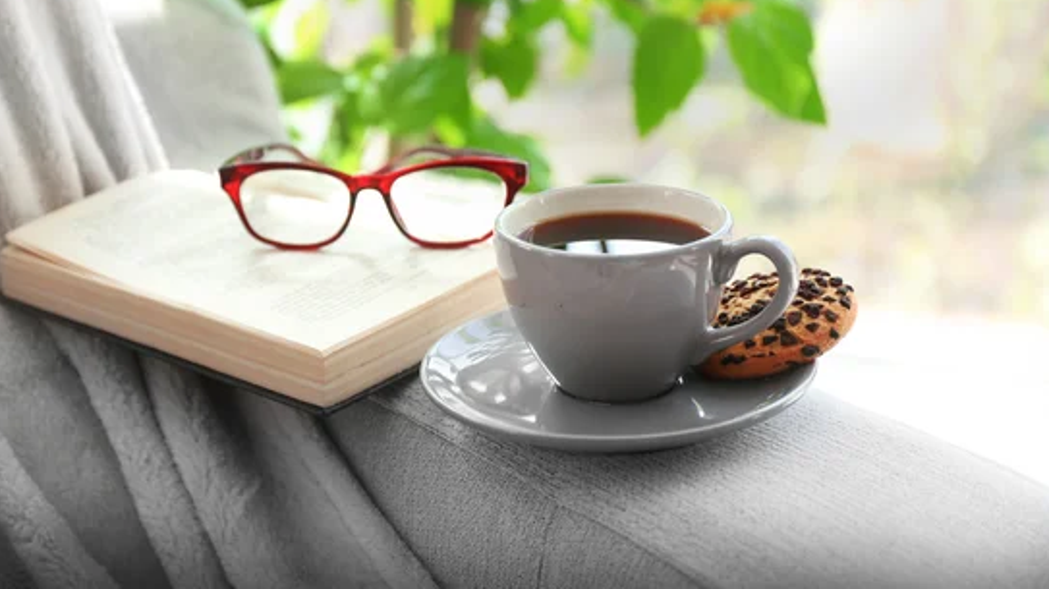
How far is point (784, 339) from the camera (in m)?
0.580
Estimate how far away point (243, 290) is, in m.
0.677
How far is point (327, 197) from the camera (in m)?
0.743
